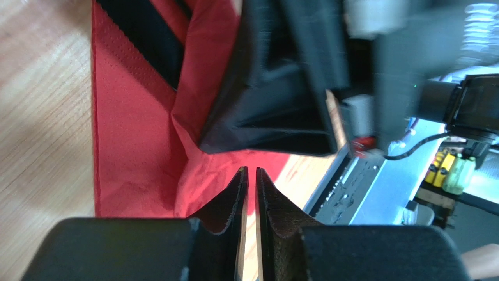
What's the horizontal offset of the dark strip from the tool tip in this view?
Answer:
47 mm left to line up with the dark strip.
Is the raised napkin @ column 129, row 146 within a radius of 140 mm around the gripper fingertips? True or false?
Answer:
True
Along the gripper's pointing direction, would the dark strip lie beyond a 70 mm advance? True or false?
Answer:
False
